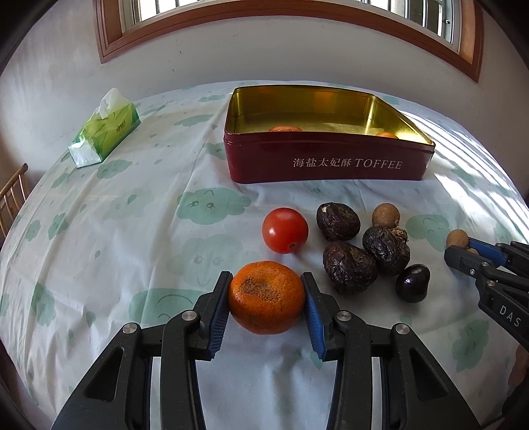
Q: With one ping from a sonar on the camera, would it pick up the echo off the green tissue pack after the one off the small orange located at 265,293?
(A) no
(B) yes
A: (B)
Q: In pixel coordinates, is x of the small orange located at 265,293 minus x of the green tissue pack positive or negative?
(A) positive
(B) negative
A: (A)
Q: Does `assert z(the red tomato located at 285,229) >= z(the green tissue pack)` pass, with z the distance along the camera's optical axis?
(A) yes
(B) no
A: (B)
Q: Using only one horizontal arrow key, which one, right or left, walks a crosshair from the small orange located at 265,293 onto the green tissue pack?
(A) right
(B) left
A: (B)
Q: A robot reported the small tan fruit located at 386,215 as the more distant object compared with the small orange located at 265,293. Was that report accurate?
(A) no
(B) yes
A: (B)
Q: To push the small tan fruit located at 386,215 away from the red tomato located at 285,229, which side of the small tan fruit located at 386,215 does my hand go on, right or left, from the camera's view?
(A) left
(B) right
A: (A)
